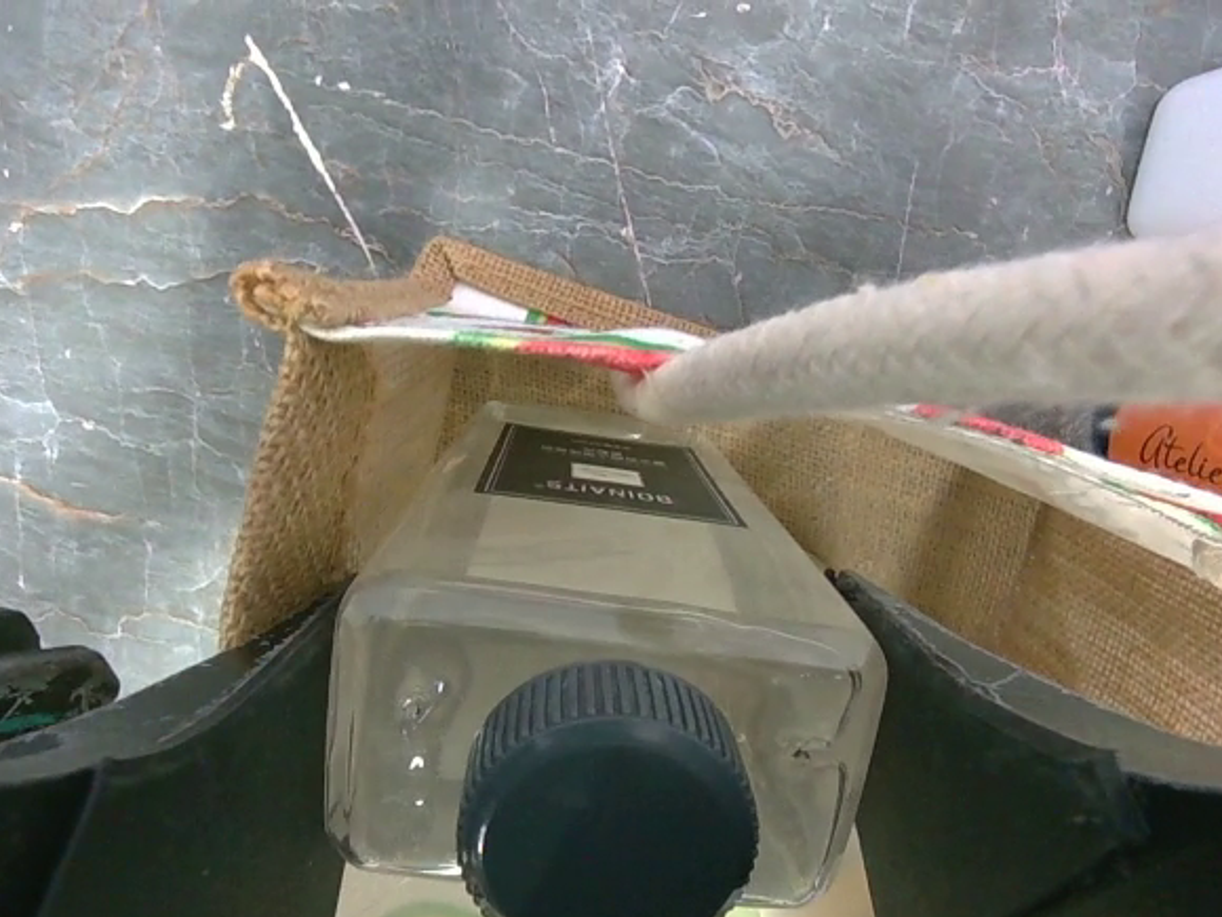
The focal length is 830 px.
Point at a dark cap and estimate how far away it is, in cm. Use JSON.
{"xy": [607, 831], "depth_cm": 8.9}
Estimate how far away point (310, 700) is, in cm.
11.0
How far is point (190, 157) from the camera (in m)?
0.232
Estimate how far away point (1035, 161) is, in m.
0.246
